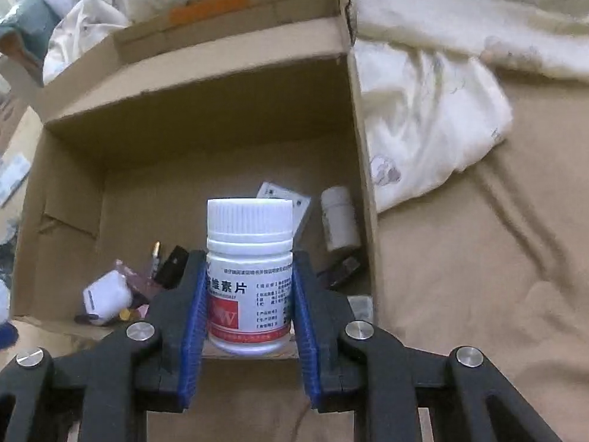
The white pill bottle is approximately 26 millimetres in width.
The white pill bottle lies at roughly 103 millimetres from the camera.
